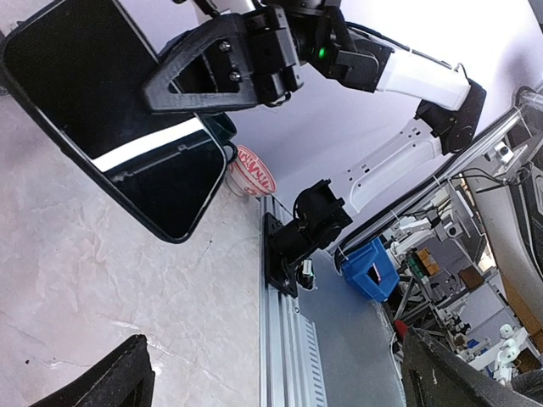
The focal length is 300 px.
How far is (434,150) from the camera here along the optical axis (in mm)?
436

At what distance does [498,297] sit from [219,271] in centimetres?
389.3

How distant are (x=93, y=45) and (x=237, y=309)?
31.4 centimetres

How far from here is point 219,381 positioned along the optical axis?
0.247 metres

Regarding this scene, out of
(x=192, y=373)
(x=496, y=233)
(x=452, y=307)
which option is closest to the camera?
(x=192, y=373)

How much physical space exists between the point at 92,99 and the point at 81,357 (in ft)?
0.554

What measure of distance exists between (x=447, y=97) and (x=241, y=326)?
1.316ft

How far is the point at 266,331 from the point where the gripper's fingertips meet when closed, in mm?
289

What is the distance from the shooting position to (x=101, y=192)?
0.917ft

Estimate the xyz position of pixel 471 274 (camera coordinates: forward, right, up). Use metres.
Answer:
(3.148, 2.516, -0.887)

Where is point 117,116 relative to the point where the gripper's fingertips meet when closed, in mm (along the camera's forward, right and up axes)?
(37, -78, 94)

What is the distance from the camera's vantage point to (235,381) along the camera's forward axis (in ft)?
0.863

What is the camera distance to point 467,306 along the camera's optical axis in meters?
2.988

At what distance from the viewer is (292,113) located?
2.098 ft

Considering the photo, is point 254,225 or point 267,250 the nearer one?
point 267,250

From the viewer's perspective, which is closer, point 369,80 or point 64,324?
point 64,324

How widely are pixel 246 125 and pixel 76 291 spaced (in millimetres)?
525

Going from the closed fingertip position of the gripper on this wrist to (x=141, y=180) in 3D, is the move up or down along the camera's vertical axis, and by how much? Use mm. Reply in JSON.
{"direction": "up", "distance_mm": 63}

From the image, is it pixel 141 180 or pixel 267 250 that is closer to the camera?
pixel 141 180

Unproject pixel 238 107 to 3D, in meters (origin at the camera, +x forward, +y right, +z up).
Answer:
(0.184, -0.021, 0.062)

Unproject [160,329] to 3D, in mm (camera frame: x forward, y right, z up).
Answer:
(238, -99, -111)

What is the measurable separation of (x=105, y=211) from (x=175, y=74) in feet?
0.612

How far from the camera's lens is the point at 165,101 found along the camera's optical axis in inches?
5.71

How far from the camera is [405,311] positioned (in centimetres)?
344.0

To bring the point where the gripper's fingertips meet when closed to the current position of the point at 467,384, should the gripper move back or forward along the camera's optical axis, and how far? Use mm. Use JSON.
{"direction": "back", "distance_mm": 40}

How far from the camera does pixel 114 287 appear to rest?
0.227 meters

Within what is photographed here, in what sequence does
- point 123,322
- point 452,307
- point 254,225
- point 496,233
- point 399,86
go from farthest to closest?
point 496,233 > point 452,307 > point 254,225 > point 399,86 > point 123,322
